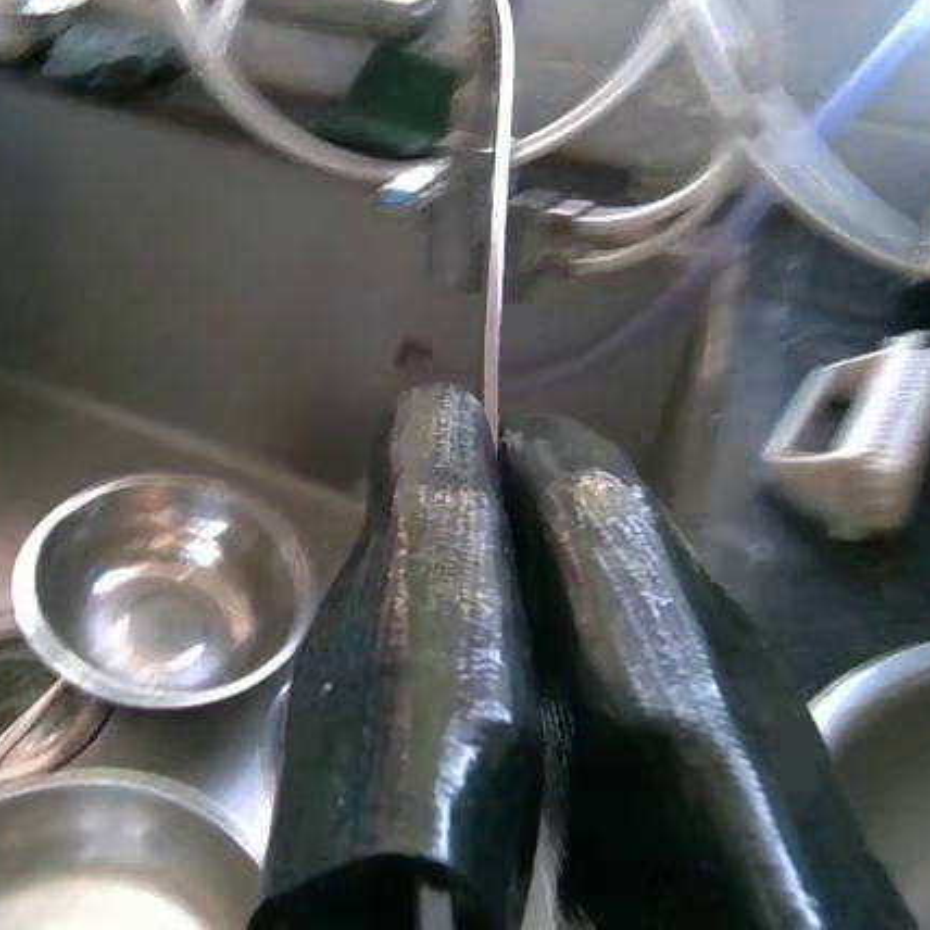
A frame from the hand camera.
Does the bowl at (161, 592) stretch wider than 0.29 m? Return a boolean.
False

